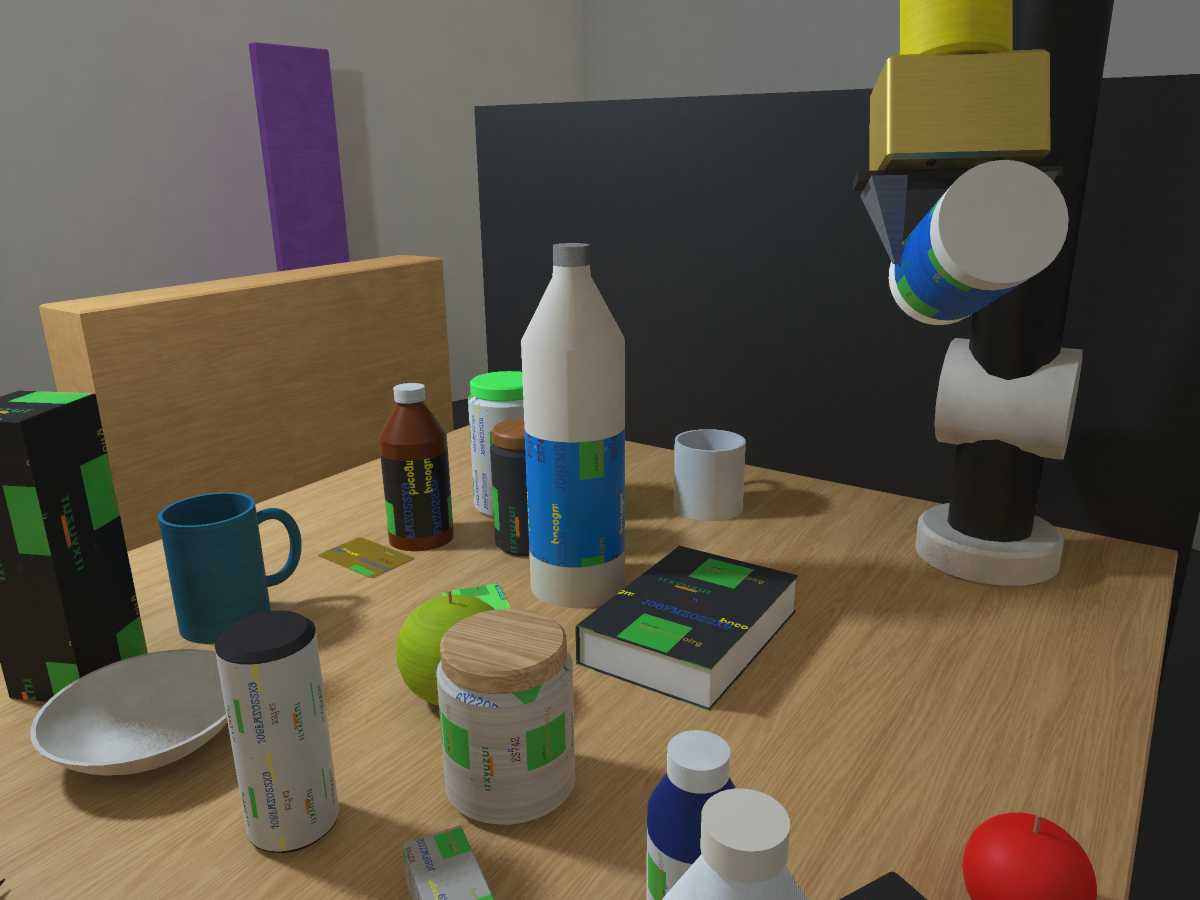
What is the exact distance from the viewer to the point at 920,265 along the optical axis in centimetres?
44.6

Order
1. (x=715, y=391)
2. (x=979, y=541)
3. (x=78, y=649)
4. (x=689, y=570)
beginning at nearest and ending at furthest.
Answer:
(x=78, y=649) → (x=689, y=570) → (x=979, y=541) → (x=715, y=391)

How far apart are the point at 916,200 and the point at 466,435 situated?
26.15 inches

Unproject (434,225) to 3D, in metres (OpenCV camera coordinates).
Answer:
(-0.763, -1.036, 4.087)

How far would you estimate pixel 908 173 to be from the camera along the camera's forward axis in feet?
1.563

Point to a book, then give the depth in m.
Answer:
(687, 625), 0.687 m

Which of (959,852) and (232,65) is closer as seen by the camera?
(959,852)

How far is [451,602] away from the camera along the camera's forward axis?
2.095 ft

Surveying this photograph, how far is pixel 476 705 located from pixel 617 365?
328mm

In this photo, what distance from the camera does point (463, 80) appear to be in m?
4.003

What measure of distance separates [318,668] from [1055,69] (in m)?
0.672

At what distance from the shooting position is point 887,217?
47.5 cm

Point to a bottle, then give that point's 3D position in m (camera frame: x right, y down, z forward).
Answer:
(574, 438), at (-0.021, -0.010, 0.735)

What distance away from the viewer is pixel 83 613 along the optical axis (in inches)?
25.49

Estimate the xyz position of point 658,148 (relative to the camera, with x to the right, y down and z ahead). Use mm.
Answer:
(71, -368, 1082)

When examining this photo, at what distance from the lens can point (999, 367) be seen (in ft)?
2.546

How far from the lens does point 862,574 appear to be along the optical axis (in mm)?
842

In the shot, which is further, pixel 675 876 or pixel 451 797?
pixel 451 797

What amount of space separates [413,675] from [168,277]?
10.848 ft
